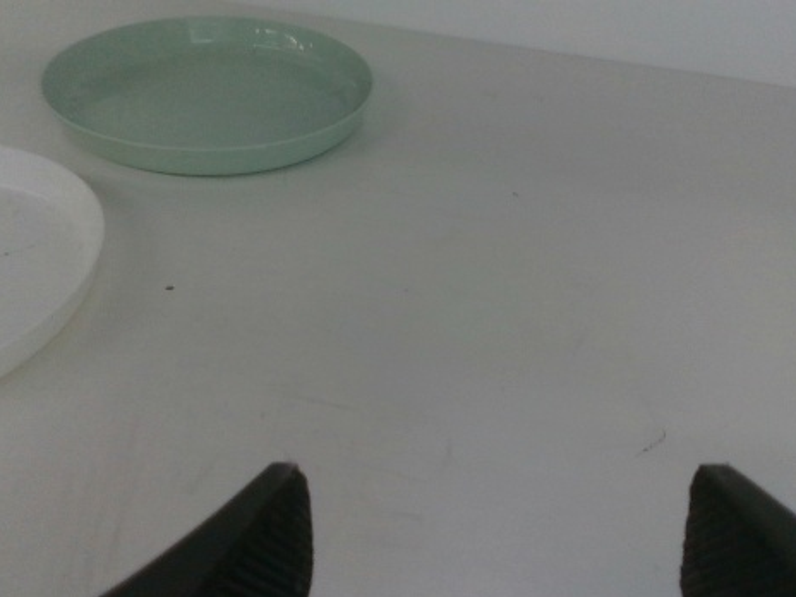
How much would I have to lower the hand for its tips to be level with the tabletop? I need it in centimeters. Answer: 11.9 cm.
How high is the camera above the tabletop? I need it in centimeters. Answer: 21.7 cm.
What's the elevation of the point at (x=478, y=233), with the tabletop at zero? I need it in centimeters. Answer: 0.0 cm.
